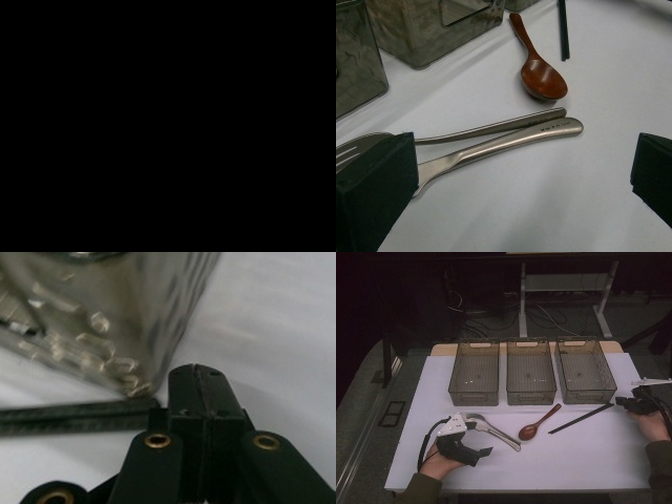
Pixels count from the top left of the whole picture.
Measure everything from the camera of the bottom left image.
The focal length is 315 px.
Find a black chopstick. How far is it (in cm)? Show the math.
Location: (2, 419)
Opposite edges: (6, 408), (7, 434)
Apparent span = sqrt((7 - 6)^2 + (434 - 408)^2) = 26 px
Real span ≈ 1.0 cm
Depth = focal length * real span / apparent span = 315 * 1.0 / 26 = 12.1 cm
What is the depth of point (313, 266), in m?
0.15
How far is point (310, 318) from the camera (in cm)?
14.1
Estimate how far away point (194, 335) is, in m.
0.14
